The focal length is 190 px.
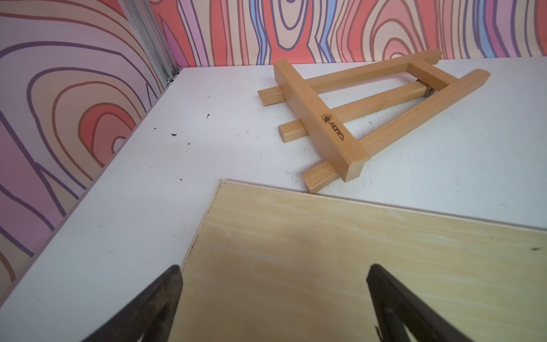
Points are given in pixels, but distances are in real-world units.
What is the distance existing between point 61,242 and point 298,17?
0.444m

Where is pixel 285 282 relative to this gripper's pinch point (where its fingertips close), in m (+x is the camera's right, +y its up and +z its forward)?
(0.008, -0.030, 0.048)

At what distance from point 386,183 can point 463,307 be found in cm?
10.1

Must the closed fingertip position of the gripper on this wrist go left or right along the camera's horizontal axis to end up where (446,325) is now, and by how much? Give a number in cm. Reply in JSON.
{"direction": "right", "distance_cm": 5.4}

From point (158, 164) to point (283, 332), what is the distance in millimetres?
216

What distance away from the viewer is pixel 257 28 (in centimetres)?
36.9

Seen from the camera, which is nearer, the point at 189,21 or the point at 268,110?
the point at 268,110

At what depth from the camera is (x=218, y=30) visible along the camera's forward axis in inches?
14.90

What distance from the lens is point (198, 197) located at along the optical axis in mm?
205

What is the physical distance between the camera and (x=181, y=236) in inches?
7.13

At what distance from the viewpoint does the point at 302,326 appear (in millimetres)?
128

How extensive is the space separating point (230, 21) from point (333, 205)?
37.8cm

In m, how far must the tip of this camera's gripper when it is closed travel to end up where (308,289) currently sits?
0.061

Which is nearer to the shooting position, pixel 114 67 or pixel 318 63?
pixel 114 67

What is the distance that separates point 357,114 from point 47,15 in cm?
40.5

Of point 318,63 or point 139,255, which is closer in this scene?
point 139,255

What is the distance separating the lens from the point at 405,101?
26.6 centimetres

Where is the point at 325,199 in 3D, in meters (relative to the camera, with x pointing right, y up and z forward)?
(0.047, -0.027, 0.176)

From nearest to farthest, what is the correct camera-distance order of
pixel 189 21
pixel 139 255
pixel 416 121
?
pixel 139 255, pixel 416 121, pixel 189 21

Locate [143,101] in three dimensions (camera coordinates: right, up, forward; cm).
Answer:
(-26.4, 12.5, 38.5)

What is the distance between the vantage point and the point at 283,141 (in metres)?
0.240

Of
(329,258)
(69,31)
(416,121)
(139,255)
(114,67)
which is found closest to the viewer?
(329,258)

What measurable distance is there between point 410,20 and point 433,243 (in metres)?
0.374

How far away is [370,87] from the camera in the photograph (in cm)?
30.0

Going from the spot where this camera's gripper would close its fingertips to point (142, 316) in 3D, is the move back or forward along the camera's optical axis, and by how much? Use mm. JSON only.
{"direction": "back", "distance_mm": 27}

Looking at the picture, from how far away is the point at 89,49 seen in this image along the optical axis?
28.4 cm

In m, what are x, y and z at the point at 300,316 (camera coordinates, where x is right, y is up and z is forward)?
(0.018, -0.095, 0.131)
